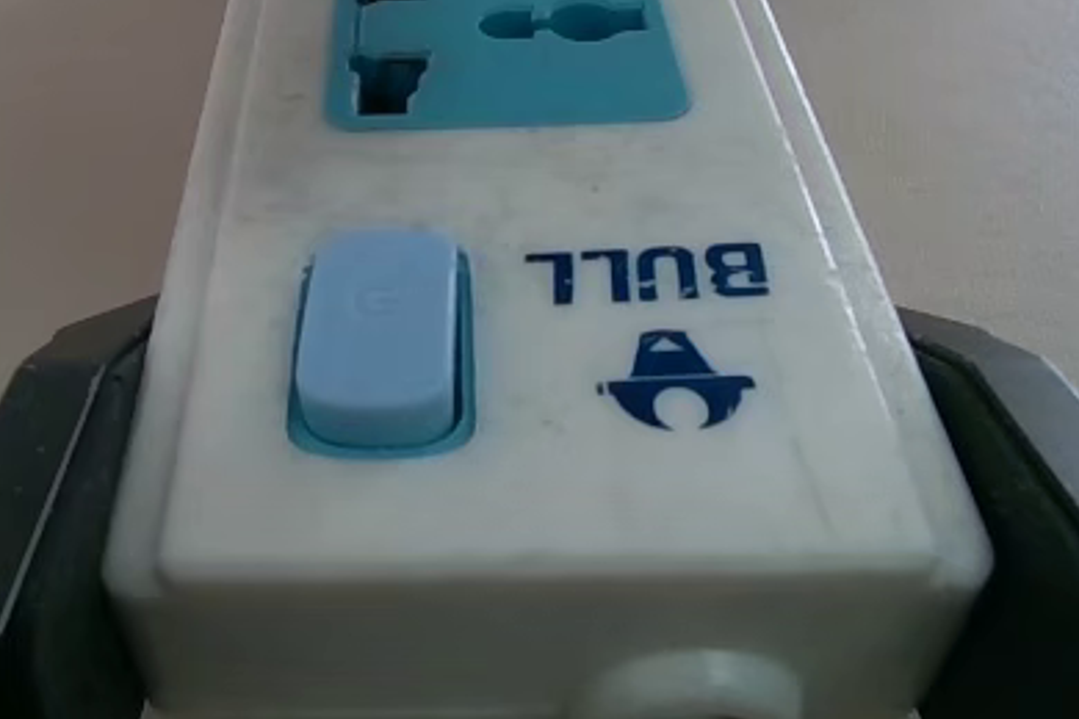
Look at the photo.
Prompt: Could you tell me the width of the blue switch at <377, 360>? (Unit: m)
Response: 0.01 metres

